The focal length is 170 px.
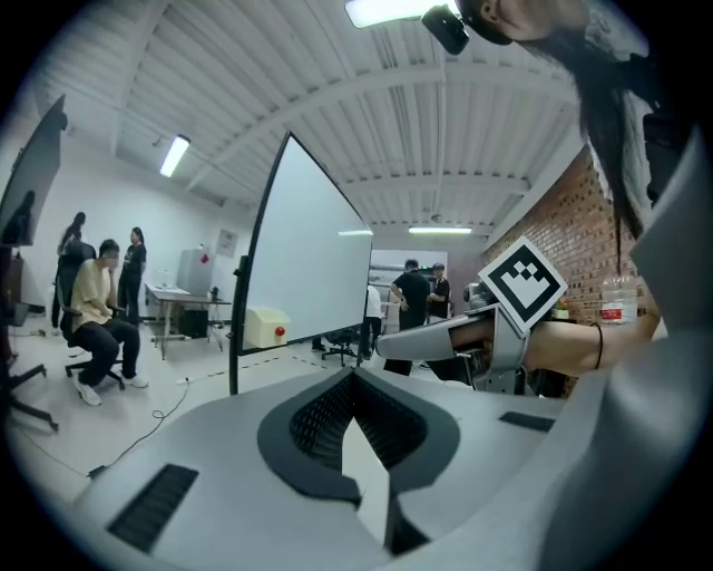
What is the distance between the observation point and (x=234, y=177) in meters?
2.463

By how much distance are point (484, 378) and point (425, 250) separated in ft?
13.966

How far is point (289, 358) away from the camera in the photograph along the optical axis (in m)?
2.447

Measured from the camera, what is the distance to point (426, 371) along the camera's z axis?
231.1 centimetres

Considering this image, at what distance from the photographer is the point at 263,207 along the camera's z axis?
525 millimetres

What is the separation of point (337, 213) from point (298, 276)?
488 mm

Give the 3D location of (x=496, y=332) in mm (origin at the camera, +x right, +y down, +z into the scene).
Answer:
(109, 39, 105)

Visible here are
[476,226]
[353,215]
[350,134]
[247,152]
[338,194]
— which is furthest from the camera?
[476,226]

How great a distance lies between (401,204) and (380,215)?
26.45 inches

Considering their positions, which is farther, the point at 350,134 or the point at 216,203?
the point at 216,203

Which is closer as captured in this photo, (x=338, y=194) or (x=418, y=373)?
(x=338, y=194)

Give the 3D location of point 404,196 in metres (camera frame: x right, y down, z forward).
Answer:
(0.910, -1.567, 2.799)

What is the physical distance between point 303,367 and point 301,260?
2056 mm

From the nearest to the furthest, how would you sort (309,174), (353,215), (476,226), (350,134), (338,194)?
(309,174) → (338,194) → (353,215) → (350,134) → (476,226)

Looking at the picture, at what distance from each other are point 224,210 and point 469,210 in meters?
5.249

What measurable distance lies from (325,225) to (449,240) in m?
3.908

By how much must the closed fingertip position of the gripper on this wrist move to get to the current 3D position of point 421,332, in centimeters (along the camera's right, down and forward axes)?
(5.1, -0.9, 3.0)

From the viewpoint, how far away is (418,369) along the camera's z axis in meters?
2.415

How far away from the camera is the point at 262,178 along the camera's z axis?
8.471 feet

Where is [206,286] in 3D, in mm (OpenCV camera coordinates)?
(-2999, 64, 2760)

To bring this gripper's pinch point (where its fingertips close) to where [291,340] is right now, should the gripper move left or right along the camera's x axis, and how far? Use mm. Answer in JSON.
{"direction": "left", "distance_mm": 293}

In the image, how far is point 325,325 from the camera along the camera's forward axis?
96.3 cm

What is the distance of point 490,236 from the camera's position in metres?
3.151

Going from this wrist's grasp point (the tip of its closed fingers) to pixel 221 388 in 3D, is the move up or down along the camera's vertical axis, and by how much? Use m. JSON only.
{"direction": "down", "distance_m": 1.022}

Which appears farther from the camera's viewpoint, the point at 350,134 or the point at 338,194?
the point at 350,134

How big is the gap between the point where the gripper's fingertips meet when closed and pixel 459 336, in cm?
8.4

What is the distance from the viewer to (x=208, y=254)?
109.83 inches
